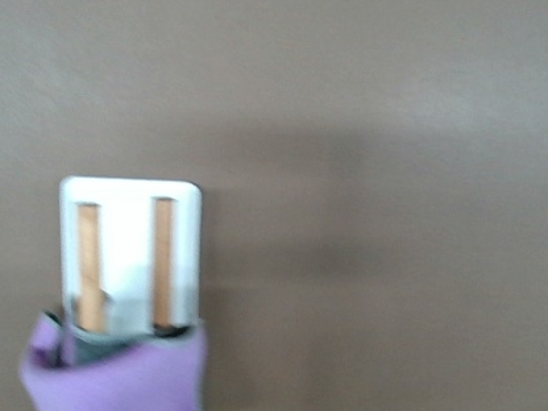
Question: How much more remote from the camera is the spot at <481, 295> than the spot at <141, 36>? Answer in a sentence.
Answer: The spot at <481, 295> is farther by 9.1cm.

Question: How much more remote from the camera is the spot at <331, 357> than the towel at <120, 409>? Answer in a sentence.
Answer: The spot at <331, 357> is farther by 17.1cm.

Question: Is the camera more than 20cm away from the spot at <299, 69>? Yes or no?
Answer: Yes

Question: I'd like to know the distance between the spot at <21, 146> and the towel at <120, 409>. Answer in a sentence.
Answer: I'd say 21.8cm.

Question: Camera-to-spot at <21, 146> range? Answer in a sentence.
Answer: It's roughly 39.6cm from the lens.

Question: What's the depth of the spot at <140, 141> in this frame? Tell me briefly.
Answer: 41.2cm or so.

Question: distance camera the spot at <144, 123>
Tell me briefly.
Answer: About 41.0cm from the camera.

